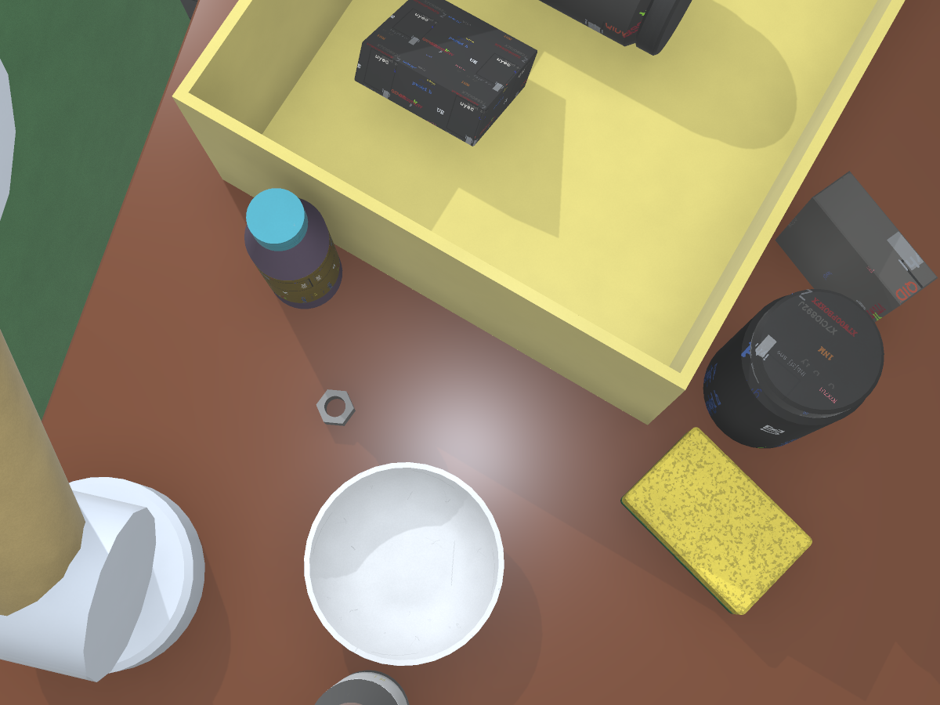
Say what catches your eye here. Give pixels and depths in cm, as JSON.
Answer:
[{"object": "bottle", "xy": [292, 248], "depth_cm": 59.0}, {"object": "box", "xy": [855, 249], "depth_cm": 60.5}]

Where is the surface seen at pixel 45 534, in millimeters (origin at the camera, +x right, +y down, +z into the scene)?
(-172, 74, 456)

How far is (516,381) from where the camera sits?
0.670 m

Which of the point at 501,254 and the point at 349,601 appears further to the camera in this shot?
the point at 501,254

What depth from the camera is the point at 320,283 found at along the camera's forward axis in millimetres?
643

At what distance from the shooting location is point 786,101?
27.66 inches

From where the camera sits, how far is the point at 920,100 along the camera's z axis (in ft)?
2.316

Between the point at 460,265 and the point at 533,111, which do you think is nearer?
the point at 460,265

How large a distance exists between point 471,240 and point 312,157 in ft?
0.366

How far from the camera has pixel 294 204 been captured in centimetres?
57.9

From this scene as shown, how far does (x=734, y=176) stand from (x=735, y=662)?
0.289m

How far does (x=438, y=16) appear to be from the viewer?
0.678 m

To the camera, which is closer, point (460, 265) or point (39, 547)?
point (39, 547)

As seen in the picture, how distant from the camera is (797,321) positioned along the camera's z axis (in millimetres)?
552

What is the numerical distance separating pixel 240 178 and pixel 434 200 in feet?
0.383

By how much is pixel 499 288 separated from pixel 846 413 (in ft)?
0.604

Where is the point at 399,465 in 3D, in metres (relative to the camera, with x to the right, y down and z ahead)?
(-0.039, 0.063, 0.629)

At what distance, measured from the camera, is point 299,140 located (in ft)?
2.290
